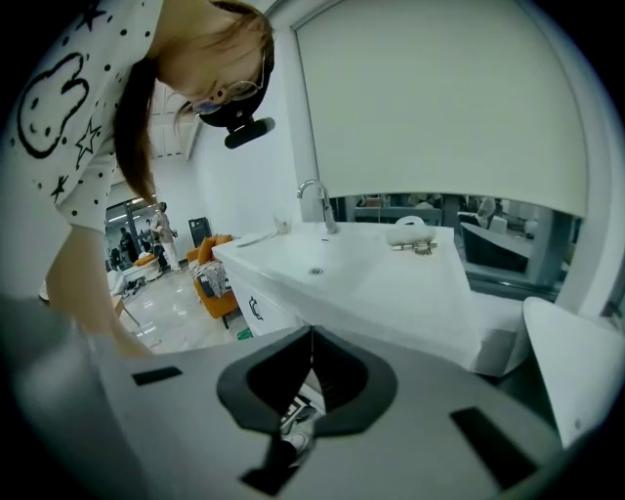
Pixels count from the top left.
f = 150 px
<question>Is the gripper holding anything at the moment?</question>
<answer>Nothing that can be seen.</answer>
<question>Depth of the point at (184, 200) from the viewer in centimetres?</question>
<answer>284.8 cm</answer>
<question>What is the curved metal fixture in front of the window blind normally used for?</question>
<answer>It is a faucet, normally used to supply running water for washing.</answer>
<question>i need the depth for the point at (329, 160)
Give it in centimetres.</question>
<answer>84.0 cm</answer>
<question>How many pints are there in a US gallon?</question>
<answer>There are eight pints in a US gallon.</answer>
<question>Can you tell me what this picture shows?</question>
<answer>A fisheye view past a gripper's dark jaws shows a white sink with a faucet beneath a pale blind, a person with glasses leaning in at the upper left, and a bright room with orange seating and other people behind.</answer>
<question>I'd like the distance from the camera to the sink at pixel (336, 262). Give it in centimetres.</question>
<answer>43.5 cm</answer>
